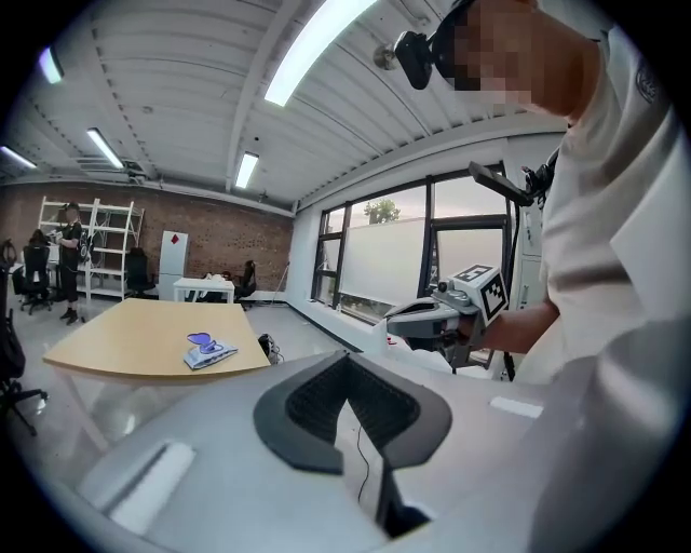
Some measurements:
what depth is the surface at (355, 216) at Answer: 3.17 meters
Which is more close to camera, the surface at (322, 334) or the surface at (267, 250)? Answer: the surface at (322, 334)
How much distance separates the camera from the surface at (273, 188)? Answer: 3.50 meters
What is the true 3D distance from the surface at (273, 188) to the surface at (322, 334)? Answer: 3.51 meters
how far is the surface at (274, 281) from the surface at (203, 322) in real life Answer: 3.91 meters
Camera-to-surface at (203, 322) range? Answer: 0.81 meters
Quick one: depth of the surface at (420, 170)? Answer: 1.86 meters
